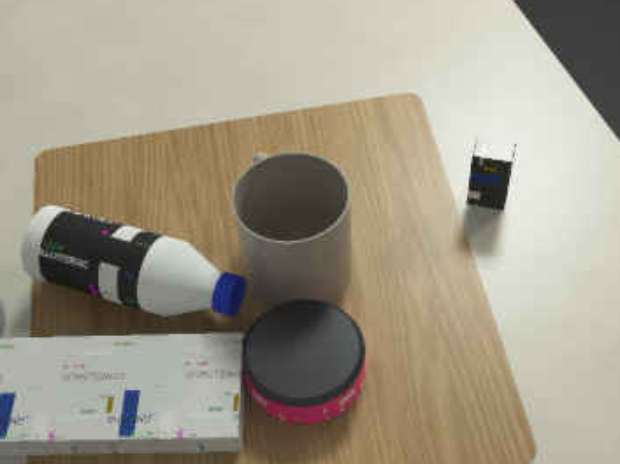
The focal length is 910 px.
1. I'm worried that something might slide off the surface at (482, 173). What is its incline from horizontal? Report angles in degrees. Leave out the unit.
90
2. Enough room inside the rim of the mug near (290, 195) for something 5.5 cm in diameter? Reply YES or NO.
YES
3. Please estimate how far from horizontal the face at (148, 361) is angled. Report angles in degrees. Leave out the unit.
0
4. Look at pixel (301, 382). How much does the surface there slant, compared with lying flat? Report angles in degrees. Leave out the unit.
0
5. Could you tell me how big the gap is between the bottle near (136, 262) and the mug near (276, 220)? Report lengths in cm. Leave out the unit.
0.6
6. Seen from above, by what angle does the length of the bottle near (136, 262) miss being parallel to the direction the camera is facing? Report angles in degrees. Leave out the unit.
65
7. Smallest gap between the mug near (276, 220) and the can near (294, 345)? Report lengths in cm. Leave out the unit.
0.7
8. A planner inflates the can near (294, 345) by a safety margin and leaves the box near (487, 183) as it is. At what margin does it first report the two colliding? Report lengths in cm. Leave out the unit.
15.4
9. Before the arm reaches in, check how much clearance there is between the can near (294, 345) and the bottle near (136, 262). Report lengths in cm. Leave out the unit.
2.1
